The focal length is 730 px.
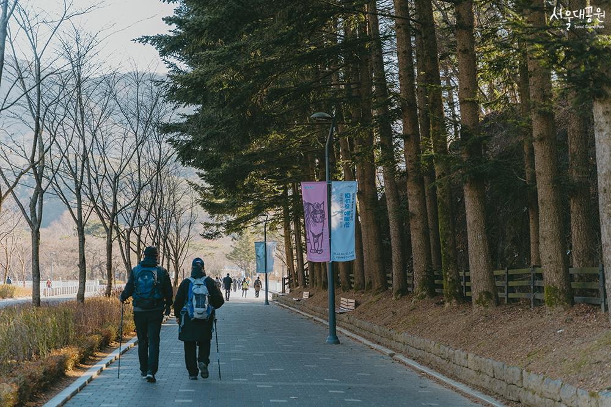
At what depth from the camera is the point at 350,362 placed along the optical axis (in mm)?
14023

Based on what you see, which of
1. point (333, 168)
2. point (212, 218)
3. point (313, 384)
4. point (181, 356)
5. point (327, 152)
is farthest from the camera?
point (212, 218)

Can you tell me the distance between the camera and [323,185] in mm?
18859

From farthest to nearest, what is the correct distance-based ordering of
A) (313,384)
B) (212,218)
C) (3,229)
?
(3,229), (212,218), (313,384)

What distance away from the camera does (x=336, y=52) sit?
1969 cm

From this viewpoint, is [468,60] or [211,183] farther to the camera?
[211,183]

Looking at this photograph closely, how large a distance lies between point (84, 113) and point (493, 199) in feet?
42.9

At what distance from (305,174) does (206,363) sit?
2317cm

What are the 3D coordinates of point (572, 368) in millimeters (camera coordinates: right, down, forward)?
(3152, 1950, 8586)

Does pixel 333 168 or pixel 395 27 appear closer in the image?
pixel 395 27

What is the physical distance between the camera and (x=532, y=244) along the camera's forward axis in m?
16.5

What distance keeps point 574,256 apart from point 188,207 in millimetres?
33769

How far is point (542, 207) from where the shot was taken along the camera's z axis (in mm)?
12375

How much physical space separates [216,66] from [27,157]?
18.1 ft

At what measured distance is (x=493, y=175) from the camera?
14664 mm

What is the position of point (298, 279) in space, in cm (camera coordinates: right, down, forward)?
(-51, 546, 5234)

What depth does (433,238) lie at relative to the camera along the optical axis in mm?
20797

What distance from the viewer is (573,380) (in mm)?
8164

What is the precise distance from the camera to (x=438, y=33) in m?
27.6

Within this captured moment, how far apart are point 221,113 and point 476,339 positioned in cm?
1012

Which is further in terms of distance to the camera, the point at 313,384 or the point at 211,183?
the point at 211,183

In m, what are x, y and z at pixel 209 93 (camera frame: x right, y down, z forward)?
(-2.52, -2.90, 19.17)

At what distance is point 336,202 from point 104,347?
693cm
